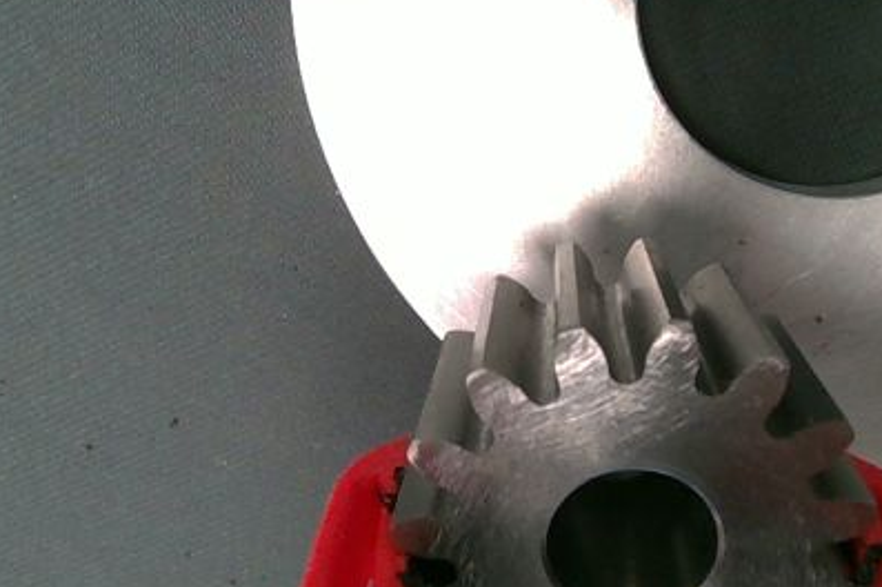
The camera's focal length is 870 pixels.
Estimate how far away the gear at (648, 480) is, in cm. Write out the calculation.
True size ≈ 3.6 cm
Edge pixels: (457, 578), (823, 391)
Size in the image = √((823 − 457)² + (578 − 391)²) = 411 px
Distance from the camera = focal length × true size / size in the image = 870 × 3.6 / 411 = 7.6 cm
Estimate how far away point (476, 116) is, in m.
0.111
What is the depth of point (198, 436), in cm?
13.3
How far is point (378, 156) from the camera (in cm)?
11.4
